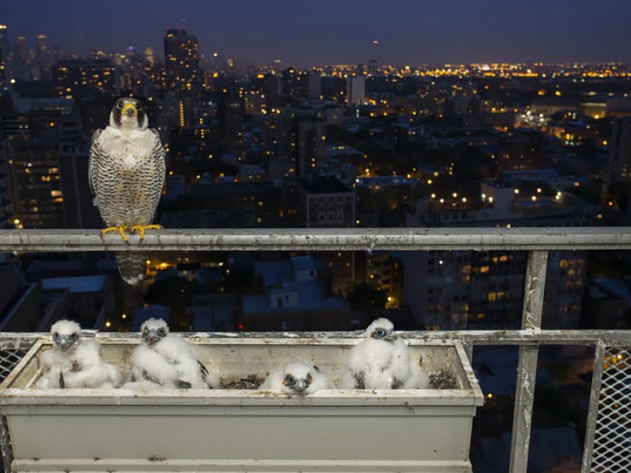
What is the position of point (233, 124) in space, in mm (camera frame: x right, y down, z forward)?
(-7321, -9986, 51051)

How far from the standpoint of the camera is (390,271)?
23661 millimetres

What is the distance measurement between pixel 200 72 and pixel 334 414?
79.7m

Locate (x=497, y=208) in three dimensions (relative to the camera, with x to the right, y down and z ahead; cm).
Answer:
(747, -114, 2359)

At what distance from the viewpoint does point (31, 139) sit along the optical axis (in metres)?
35.7

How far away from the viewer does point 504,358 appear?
17.0m

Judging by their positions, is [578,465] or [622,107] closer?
[578,465]

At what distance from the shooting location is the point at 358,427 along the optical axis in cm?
111

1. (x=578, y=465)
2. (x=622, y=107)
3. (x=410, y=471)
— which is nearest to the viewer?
(x=410, y=471)

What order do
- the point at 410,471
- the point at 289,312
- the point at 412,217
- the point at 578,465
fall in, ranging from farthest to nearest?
1. the point at 412,217
2. the point at 289,312
3. the point at 578,465
4. the point at 410,471

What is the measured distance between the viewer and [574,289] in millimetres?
20436

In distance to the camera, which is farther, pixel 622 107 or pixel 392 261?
pixel 622 107

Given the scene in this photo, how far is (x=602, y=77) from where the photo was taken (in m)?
67.4

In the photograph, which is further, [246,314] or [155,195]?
[246,314]

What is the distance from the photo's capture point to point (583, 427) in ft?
49.5

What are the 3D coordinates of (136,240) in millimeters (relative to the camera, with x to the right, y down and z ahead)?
(-438, 10, 1400)

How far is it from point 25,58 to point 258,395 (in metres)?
75.9

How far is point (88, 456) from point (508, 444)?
13.6 meters

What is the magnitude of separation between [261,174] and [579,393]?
25292mm

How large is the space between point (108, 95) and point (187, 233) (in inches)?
2361

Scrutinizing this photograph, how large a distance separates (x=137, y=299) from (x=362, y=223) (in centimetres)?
1097

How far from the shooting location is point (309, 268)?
1958 cm

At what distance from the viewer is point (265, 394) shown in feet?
3.58
